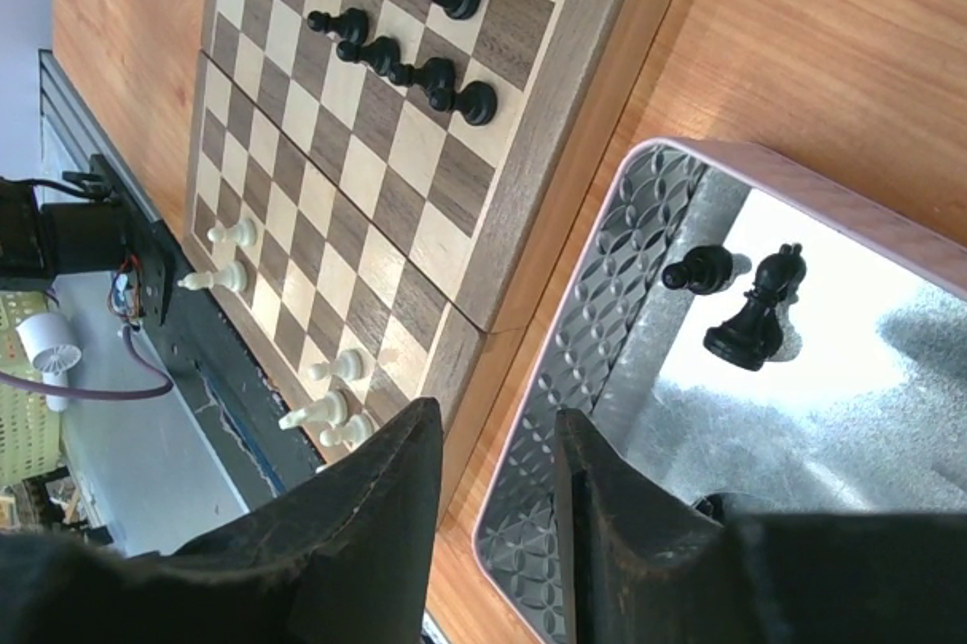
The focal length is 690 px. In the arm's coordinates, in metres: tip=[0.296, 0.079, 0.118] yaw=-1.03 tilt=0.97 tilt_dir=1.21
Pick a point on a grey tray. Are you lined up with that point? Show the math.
Grey tray: pixel (939, 399)
Where the gripper would land if lowered straight down: (717, 348)
Error right in the picture ≈ 0.064 m
Error up in the picture ≈ -0.006 m
Picture right, in the arm's axes = (cos(yaw), sin(yaw)) = (cos(-1.03), sin(-1.03)) = (0.515, -0.857)
Picture up, in the arm's axes = (-sin(yaw), cos(yaw)) = (0.857, 0.515)
Move = error right * picture right + error up * picture up = 0.064 * (0.515, -0.857) + (-0.006) * (0.857, 0.515) = (0.028, -0.058) m
New position = tip + move = (0.296, 0.079) + (0.028, -0.058) = (0.324, 0.021) m
Length of the move = sqrt(0.028^2 + (-0.058)^2) = 0.064 m
Lined up (within 0.02 m)? 0.064 >= 0.02, so no
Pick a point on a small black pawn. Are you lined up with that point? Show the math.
Small black pawn: pixel (348, 24)
Where the gripper would land if lowered straight down: (717, 348)
Error right in the picture ≈ -0.160 m
Error up in the picture ≈ 0.124 m
Picture right, in the arm's axes = (cos(yaw), sin(yaw)) = (cos(-1.03), sin(-1.03)) = (0.515, -0.857)
Picture up, in the arm's axes = (-sin(yaw), cos(yaw)) = (0.857, 0.515)
Move = error right * picture right + error up * picture up = -0.160 * (0.515, -0.857) + 0.124 * (0.857, 0.515) = (0.024, 0.201) m
New position = tip + move = (0.296, 0.079) + (0.024, 0.201) = (0.320, 0.280) m
Length of the move = sqrt(0.024^2 + 0.201^2) = 0.202 m
Lined up (within 0.02 m)? 0.202 >= 0.02, so no
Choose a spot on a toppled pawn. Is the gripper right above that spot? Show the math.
Toppled pawn: pixel (381, 53)
Where the gripper would land if lowered straight down: (717, 348)
Error right in the picture ≈ -0.136 m
Error up in the picture ≈ 0.109 m
Picture right, in the arm's axes = (cos(yaw), sin(yaw)) = (cos(-1.03), sin(-1.03)) = (0.515, -0.857)
Picture up, in the arm's axes = (-sin(yaw), cos(yaw)) = (0.857, 0.515)
Move = error right * picture right + error up * picture up = -0.136 * (0.515, -0.857) + 0.109 * (0.857, 0.515) = (0.023, 0.173) m
New position = tip + move = (0.296, 0.079) + (0.023, 0.173) = (0.319, 0.252) m
Length of the move = sqrt(0.023^2 + 0.173^2) = 0.175 m
Lined up (within 0.02 m)? 0.175 >= 0.02, so no
